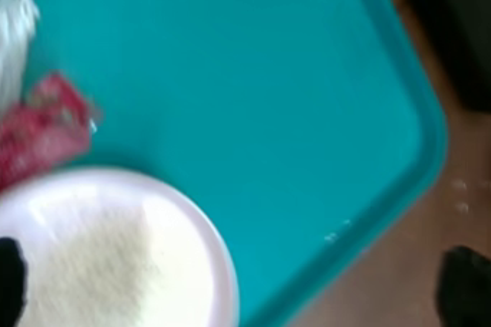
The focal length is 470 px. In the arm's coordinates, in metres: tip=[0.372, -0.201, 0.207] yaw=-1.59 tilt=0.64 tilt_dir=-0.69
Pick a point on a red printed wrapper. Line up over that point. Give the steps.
Red printed wrapper: pixel (36, 135)
Going straight down, the gripper lands at: (86, 160)
Gap right in the image ≈ -0.029 m
Gap up in the image ≈ 0.016 m
Image right, in the arm's axes = (cos(yaw), sin(yaw)) = (cos(-1.59), sin(-1.59)) = (-0.019, -1.000)
Image up, in the arm's axes = (-sin(yaw), cos(yaw)) = (1.000, -0.019)
Move = gap right × image right + gap up × image up = -0.029 × (-0.019, -1.000) + 0.016 × (1.000, -0.019) = (0.017, 0.029) m
Target = tip + move = (0.372, -0.201) + (0.017, 0.029) = (0.389, -0.172) m
Length of the move = √(0.017² + 0.029²) = 0.034 m
Lined up before the move (within 0.02 m)? 0.034 ≥ 0.02, so no
